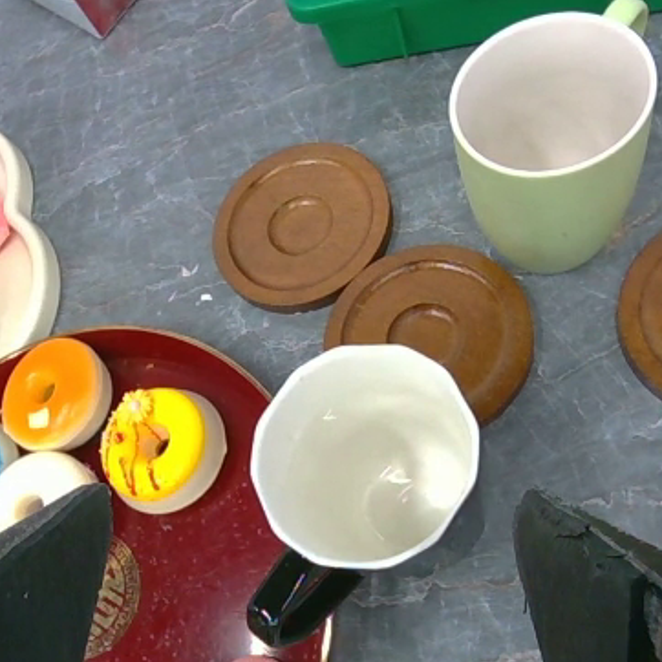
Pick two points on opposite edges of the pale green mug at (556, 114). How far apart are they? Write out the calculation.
Actual size ≈ 11.3 cm
Edge pixels: (538, 18), (585, 262)
Apparent size = √((585 - 538)² + (262 - 18)²) = 248 px
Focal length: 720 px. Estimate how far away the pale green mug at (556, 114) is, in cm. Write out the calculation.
Depth = focal length · actual size / apparent size = 720 · 11.3 / 248 = 32.8 cm
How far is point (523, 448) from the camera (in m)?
0.352
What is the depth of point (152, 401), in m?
0.382
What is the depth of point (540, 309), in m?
0.371
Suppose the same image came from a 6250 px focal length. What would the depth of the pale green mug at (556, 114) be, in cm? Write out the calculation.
Depth = focal length · actual size / apparent size = 6250 · 11.3 / 248 = 284.8 cm
